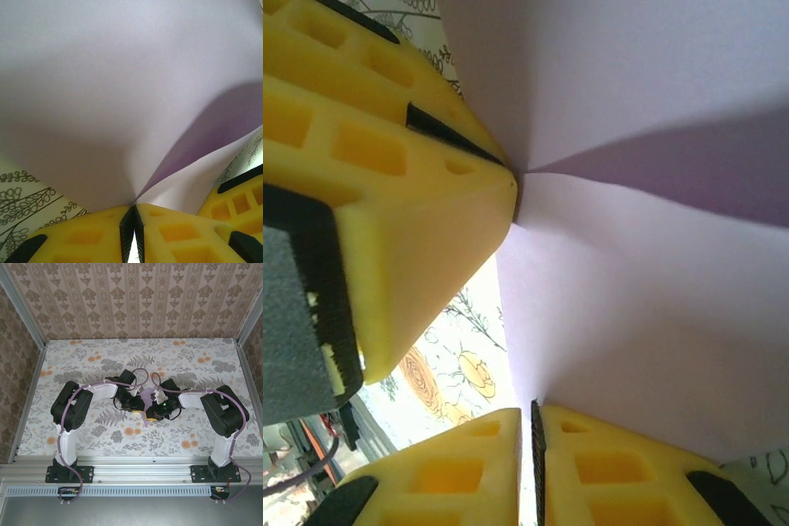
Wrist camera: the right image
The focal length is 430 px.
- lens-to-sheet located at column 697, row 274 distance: 59 millimeters
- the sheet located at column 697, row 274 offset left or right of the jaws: 23 millimeters right
